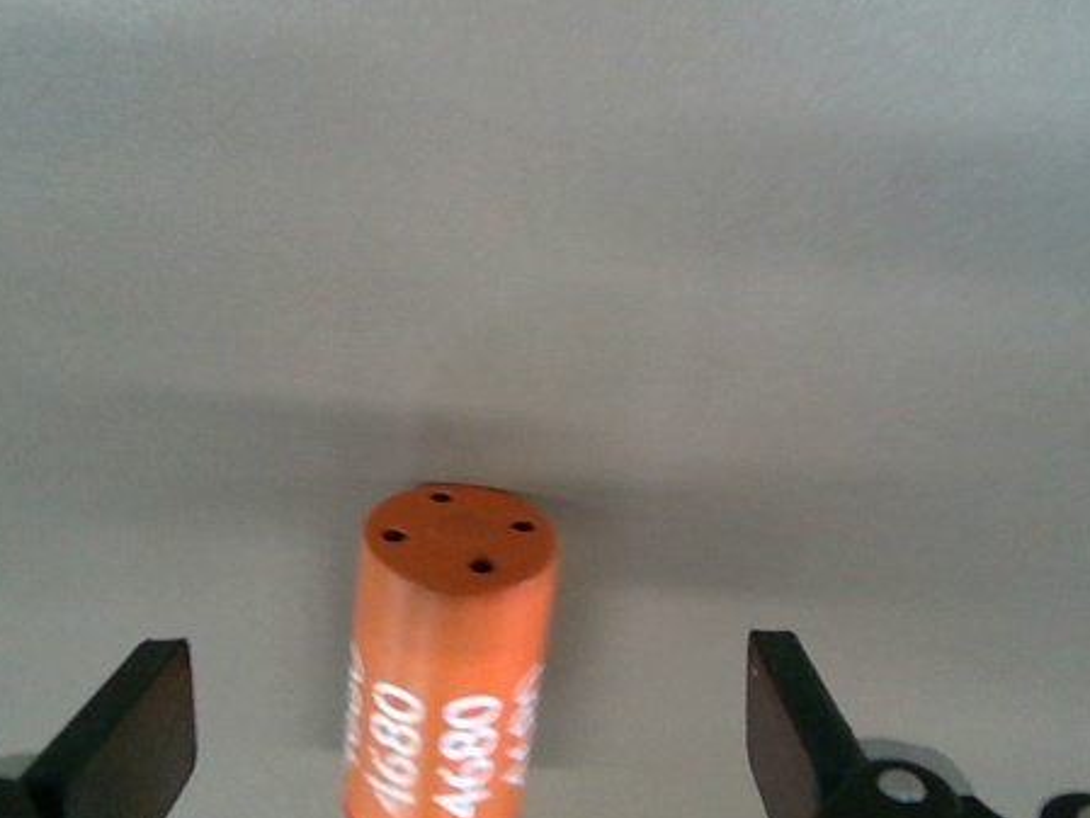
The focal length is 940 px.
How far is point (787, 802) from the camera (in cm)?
12.5
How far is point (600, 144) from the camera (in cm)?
20.9
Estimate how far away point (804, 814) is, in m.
0.117
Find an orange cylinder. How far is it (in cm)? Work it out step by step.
Position in the image: (460, 559)
Endpoints: (350, 668), (538, 684)
Span in pixels = √((538 - 350)² + (684 - 668)²) = 189 px
Physical span ≈ 4.4 cm
Depth = focal length × physical span / span in pixels = 940 × 4.4 / 189 = 21.9 cm
